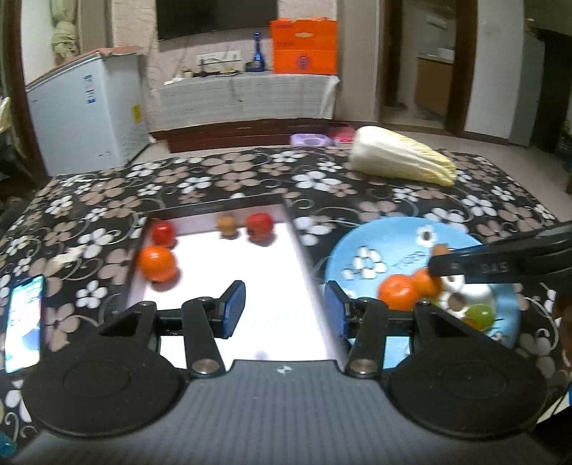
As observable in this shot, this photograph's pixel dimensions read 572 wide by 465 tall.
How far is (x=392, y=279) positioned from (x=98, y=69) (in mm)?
1847

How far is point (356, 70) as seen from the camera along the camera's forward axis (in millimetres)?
1827

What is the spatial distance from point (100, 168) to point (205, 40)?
1236mm

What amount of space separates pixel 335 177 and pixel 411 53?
3.400m

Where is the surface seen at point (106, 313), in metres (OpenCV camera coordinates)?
(-0.192, 0.095, 0.228)

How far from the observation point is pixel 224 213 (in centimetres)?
32.6

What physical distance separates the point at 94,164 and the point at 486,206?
2.107 m

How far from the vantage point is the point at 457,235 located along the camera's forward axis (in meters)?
0.273

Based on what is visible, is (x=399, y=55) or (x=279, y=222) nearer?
(x=279, y=222)

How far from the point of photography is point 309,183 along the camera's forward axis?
0.433 m

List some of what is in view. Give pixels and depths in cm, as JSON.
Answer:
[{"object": "white tray", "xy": [286, 272], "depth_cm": 27.8}]

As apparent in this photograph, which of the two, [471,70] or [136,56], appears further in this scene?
[471,70]

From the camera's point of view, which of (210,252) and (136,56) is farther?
(136,56)

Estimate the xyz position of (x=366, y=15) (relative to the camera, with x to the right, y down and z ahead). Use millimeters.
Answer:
(633, -1627, 1533)

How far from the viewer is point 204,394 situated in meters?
0.049

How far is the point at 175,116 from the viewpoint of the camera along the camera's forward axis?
1.620m

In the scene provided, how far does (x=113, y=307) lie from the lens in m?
0.236

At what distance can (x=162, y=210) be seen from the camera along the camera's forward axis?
306mm
